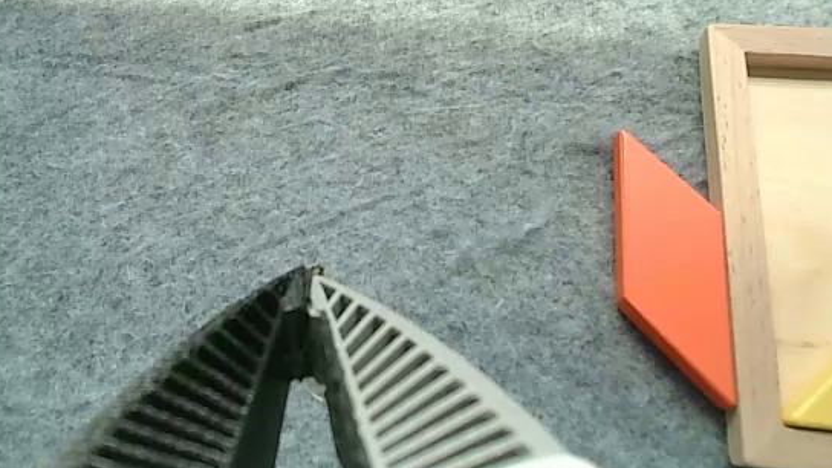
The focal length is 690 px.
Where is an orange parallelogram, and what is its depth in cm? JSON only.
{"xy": [669, 263], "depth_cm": 17.4}
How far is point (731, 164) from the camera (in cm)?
18.2
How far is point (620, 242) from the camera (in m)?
0.179
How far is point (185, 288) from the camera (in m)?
0.193
